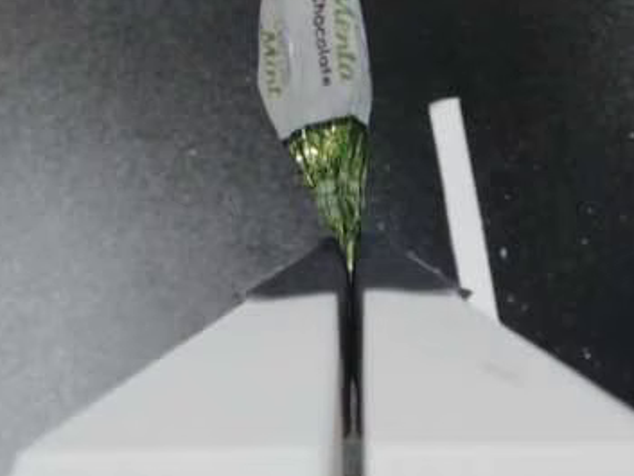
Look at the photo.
Please verify whether the lens is less than 20cm from the strip seen at <462, 203>. (yes/no)
no
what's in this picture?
a gripper's pale jaws reach over a dark, speckled surface toward a chocolate mint in a white and green wrapper, with a thin white strip lying off to the right.
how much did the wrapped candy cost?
the photo doesn't show a price, so i can't tell.
